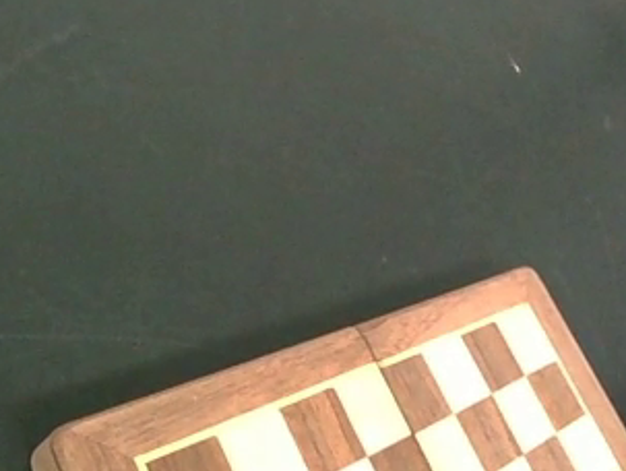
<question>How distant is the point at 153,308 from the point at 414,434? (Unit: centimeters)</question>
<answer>12.0 centimeters</answer>
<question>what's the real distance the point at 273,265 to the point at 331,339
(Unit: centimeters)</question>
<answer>5.5 centimeters</answer>
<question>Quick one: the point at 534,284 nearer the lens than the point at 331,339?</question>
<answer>no</answer>
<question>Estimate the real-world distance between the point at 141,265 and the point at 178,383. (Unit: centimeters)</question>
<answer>5.2 centimeters</answer>
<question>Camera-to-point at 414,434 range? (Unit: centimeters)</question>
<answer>33.7 centimeters</answer>
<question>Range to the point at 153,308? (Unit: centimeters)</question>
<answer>32.7 centimeters</answer>
